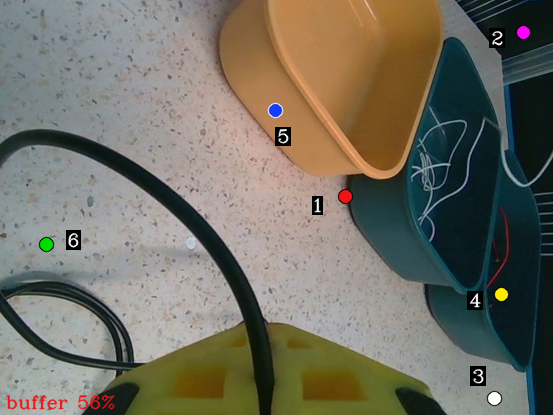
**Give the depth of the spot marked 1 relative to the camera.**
13.7 in

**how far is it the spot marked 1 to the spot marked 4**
12.2 in

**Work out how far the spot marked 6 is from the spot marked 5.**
6.0 in

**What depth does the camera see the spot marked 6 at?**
7.0 in

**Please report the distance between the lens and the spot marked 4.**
20.3 in

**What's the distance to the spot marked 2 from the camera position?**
27.2 in

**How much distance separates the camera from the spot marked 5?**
9.9 in

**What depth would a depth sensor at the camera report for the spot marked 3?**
21.2 in

